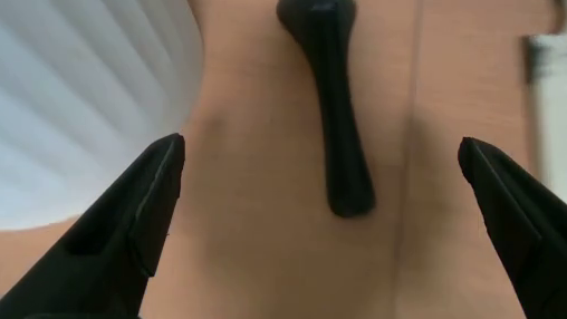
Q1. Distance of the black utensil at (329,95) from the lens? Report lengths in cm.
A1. Roughly 18.9 centimeters

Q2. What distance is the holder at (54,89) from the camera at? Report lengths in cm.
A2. Roughly 14.4 centimeters

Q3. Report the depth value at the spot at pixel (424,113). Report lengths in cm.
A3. Roughly 19.1 centimeters

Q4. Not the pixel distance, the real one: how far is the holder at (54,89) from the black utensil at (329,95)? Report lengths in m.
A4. Roughly 0.122 meters

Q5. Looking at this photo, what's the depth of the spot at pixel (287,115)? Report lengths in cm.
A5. Roughly 19.6 centimeters

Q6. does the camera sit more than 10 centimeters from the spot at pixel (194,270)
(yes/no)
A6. Yes

